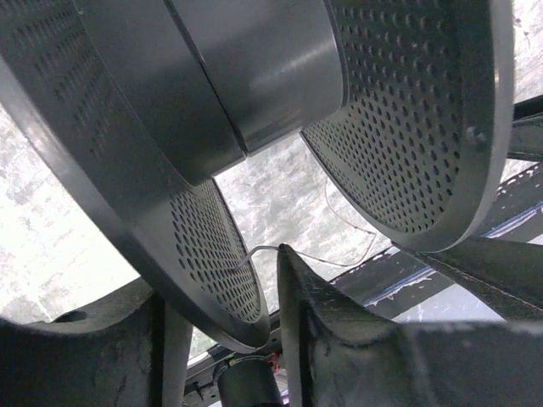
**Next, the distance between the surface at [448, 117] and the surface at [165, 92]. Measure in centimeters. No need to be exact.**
7

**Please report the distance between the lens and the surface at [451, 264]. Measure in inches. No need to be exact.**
6

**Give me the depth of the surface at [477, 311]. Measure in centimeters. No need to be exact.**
52

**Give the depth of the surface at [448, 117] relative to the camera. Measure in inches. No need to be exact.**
3

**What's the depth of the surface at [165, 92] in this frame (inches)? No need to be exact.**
4

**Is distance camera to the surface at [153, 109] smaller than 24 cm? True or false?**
True.

